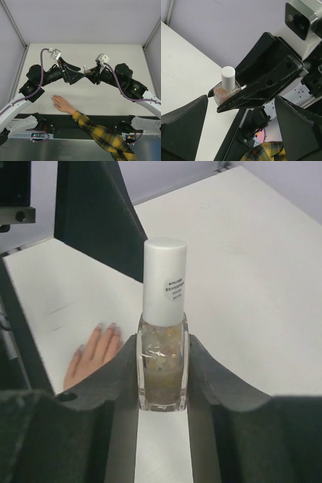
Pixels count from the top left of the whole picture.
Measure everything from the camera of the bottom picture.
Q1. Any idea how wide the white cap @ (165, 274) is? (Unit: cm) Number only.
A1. 1.6

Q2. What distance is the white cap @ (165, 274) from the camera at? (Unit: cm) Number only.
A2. 10.7

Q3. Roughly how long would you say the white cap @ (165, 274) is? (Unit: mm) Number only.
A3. 34

